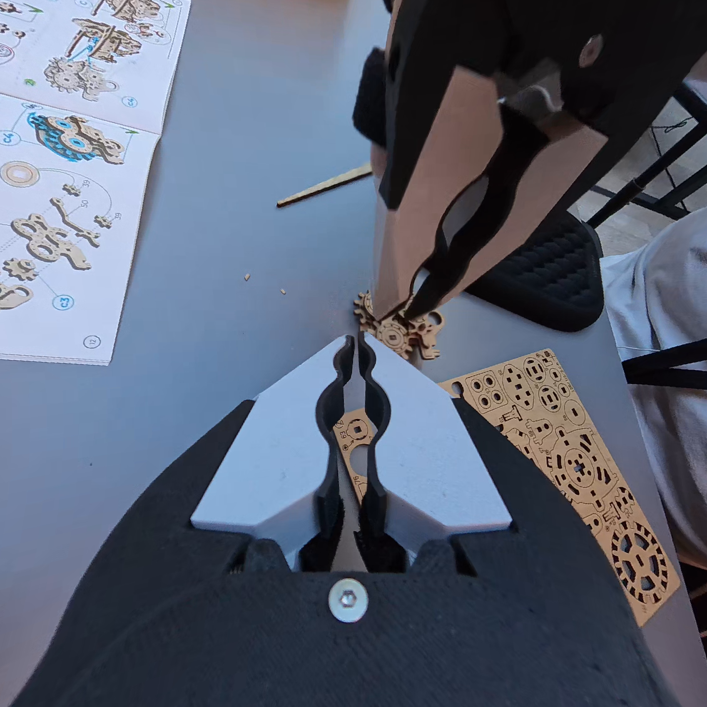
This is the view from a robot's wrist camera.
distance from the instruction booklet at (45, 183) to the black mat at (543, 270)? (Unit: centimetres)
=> 31.1
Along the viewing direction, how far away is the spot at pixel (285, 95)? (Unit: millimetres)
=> 269
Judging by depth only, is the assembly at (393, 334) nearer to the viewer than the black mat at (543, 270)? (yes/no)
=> Yes
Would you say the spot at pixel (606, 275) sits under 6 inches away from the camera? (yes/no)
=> No
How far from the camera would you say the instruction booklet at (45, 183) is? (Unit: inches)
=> 6.9
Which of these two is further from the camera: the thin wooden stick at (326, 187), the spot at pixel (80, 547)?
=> thin wooden stick at (326, 187)
